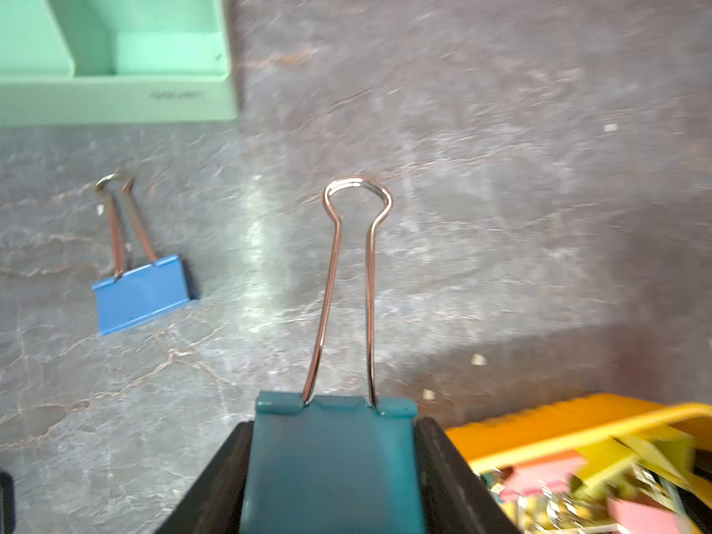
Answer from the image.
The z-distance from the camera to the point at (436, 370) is 23.5 centimeters.
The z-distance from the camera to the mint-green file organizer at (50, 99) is 16.2 centimeters.
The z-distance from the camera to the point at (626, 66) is 30.7 centimeters.
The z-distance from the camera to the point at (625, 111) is 30.1 centimeters.
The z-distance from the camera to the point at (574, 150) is 28.4 centimeters.
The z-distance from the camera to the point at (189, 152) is 20.5 centimeters.
